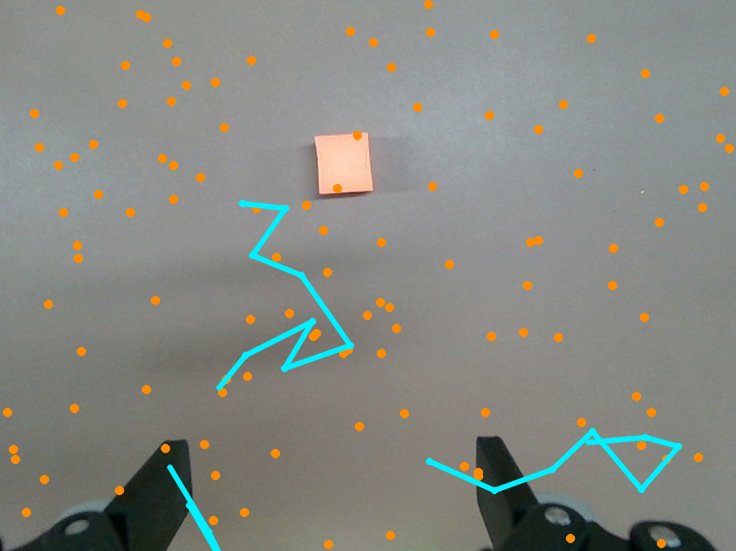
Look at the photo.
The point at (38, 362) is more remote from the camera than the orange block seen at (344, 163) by 4 inches.
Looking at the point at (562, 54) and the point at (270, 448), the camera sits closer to the point at (562, 54).
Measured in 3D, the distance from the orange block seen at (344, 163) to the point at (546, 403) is 16 inches.
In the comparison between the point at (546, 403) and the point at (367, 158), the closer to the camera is the point at (367, 158).
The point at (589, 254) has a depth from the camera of 24 inches.
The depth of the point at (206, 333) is 25 inches.
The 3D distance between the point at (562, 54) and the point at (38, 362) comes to 30 inches.
